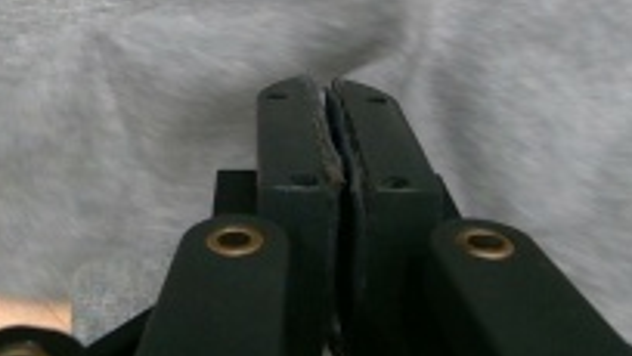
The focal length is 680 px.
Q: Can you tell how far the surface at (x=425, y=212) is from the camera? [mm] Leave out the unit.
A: 83
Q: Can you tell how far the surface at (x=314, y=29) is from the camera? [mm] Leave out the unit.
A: 174
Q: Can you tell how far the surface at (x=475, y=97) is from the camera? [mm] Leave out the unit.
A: 176
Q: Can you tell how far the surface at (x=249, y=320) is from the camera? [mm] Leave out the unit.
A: 63
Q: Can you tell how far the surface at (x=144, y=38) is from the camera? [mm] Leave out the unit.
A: 166
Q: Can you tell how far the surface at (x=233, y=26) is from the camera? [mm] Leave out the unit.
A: 171
